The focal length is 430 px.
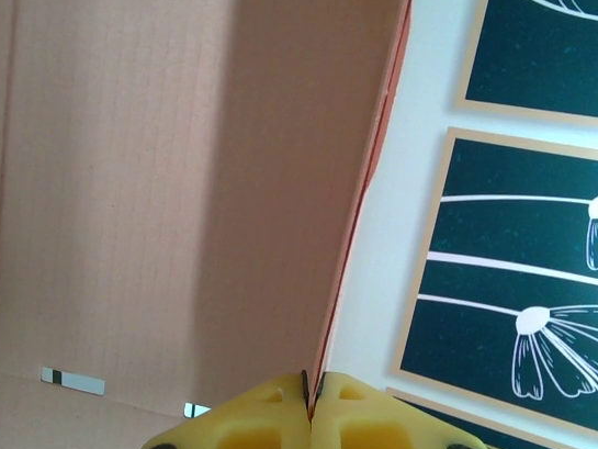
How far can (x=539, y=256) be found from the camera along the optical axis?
1.627 ft

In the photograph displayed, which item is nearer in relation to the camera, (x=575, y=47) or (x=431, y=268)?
(x=575, y=47)

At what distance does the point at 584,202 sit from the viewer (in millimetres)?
472

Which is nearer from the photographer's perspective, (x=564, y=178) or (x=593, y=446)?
(x=564, y=178)

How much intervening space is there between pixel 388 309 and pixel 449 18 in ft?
1.153

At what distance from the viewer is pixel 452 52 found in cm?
48.8

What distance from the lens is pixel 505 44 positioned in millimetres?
470

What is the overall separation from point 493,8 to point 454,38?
4.7cm

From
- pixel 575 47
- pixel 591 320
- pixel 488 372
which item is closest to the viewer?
pixel 575 47

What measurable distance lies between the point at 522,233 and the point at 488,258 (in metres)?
0.047

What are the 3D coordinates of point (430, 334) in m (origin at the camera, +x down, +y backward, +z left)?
(0.142, -0.554, -0.170)

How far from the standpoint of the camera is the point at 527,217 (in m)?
0.493

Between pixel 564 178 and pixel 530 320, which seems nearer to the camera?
pixel 564 178

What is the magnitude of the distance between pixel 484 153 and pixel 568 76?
11.1 cm

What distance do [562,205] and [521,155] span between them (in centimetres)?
7.2

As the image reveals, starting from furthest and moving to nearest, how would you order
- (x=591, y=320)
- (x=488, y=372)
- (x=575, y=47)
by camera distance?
(x=488, y=372), (x=591, y=320), (x=575, y=47)

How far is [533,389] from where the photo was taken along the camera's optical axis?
1.718 ft

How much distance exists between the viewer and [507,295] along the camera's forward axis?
1.688 feet

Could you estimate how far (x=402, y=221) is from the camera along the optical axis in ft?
1.766

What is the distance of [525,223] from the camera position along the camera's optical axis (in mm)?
495

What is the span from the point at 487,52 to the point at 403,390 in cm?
43.1

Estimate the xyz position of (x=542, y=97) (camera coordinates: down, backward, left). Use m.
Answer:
(-0.137, -0.468, -0.263)

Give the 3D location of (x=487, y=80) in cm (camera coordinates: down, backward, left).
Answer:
(-15.9, -48.2, -20.9)
